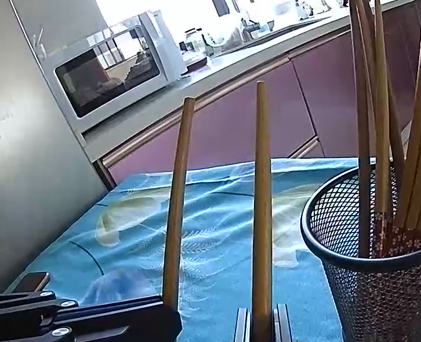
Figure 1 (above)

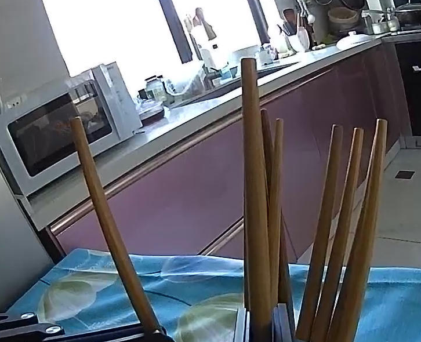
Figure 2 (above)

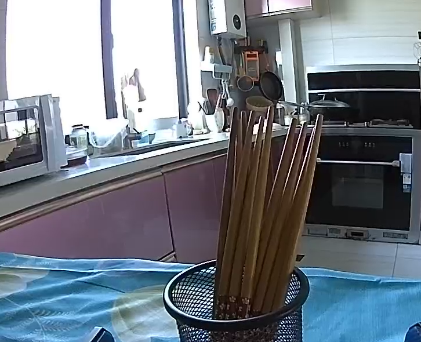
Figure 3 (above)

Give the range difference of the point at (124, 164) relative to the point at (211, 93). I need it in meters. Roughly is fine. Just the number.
-1.30
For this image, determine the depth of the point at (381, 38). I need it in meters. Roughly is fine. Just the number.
2.49
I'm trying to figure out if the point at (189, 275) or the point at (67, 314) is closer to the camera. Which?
point at (189, 275)
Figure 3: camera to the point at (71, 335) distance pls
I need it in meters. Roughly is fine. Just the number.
0.33
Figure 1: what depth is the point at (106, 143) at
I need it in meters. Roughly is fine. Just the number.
0.82
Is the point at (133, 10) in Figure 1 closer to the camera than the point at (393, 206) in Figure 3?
Yep
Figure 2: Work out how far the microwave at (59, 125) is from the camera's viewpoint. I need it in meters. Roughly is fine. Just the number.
0.95
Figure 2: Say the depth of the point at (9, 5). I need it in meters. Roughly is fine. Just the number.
1.14
